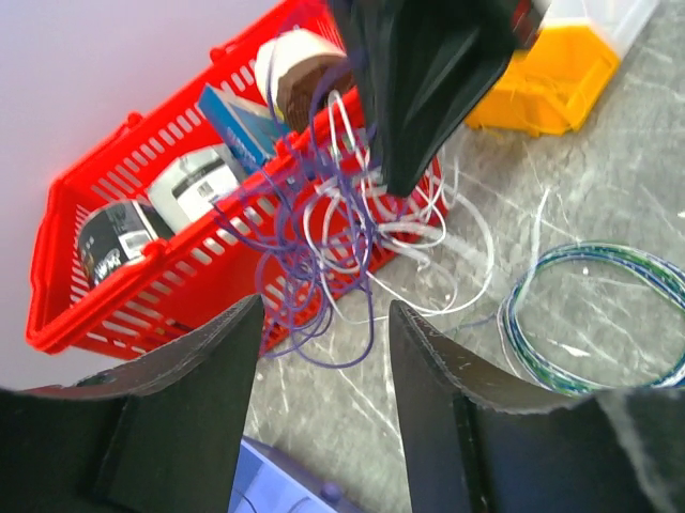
| side offset the can located at column 115, row 234 (millimeters; count right as positive) | -217 |
| side offset the red basket located at column 194, row 275 (millimeters; use signs: + is right) | -137 |
